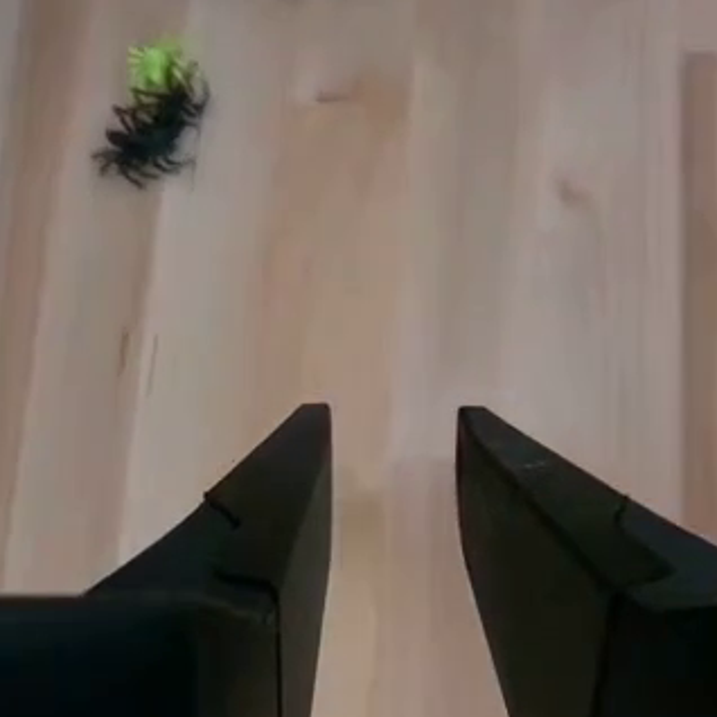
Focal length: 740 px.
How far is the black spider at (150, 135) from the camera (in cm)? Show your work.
Actual span ~ 3.6 cm
Endpoints: (133, 182), (167, 92)
Span in the image = sqrt((167 - 133)**2 + (182 - 92)**2) = 96 px
Depth = focal length * actual span / span in the image = 740 * 3.6 / 96 = 27.8 cm
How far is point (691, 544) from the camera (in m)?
0.067
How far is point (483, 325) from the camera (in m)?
0.233
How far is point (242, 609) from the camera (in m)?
0.050
